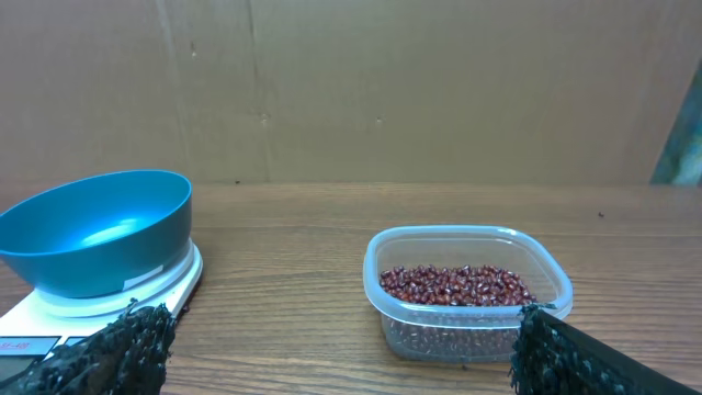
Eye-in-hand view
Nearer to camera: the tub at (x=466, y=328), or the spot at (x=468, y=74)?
The tub at (x=466, y=328).
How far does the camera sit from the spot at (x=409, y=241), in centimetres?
Around 34.7 cm.
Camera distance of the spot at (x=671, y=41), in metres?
Around 0.507 m.
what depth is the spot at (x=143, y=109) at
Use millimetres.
Around 595 mm.
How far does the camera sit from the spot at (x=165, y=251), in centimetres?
Around 33.3 cm.
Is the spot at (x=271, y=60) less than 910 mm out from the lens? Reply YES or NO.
YES.
